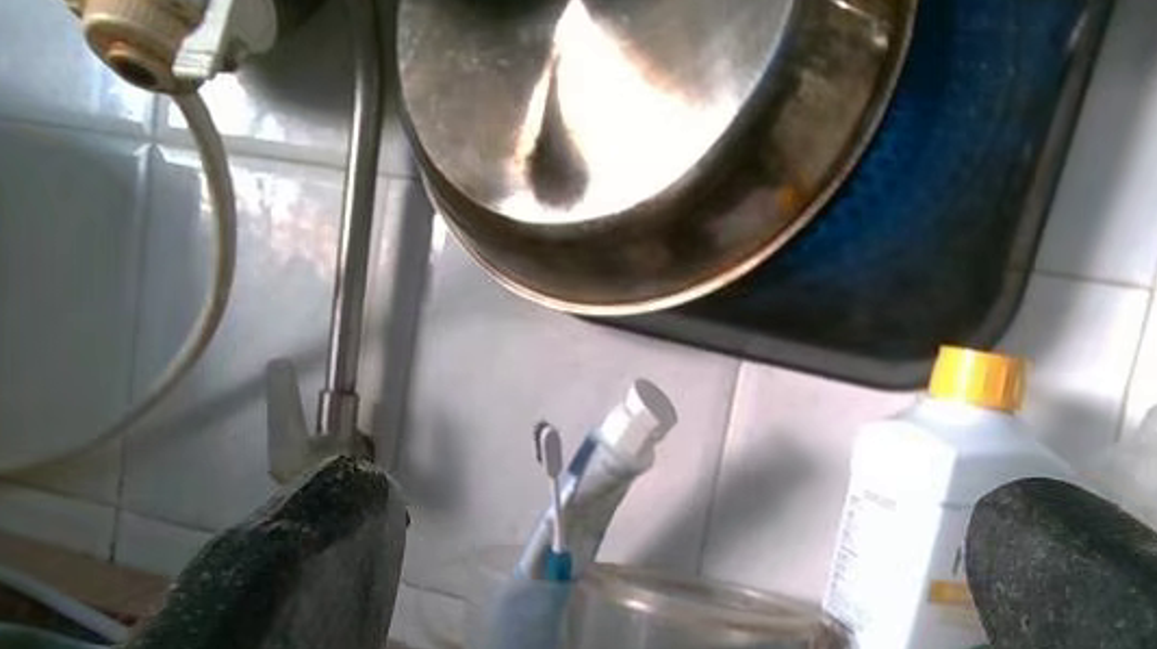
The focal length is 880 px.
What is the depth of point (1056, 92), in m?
0.379
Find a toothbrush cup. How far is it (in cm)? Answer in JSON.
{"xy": [528, 621], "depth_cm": 43.5}
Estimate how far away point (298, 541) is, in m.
0.074
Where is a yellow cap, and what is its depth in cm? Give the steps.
Position in the image: (977, 378)
Endpoints: (973, 404), (983, 352)
Size in pixels = sqrt((983 - 973)^2 + (404 - 352)^2) = 53 px
True size ≈ 2.2 cm
Depth = focal length * true size / size in pixels = 880 * 2.2 / 53 = 36.5 cm
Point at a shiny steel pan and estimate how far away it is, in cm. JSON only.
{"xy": [637, 116], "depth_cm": 38.1}
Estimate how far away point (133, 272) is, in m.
0.541
